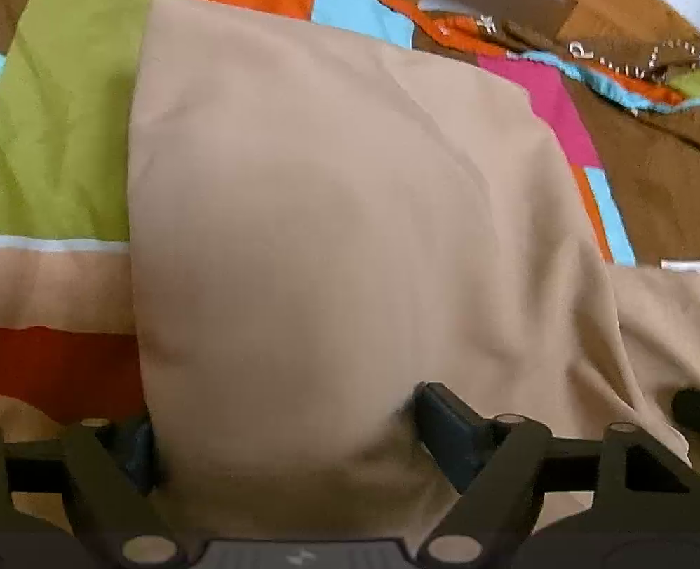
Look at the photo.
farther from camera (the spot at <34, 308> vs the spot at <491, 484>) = spot at <34, 308>
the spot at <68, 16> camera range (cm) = 19
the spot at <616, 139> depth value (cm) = 39
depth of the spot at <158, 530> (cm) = 6
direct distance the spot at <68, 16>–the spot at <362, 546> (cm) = 24
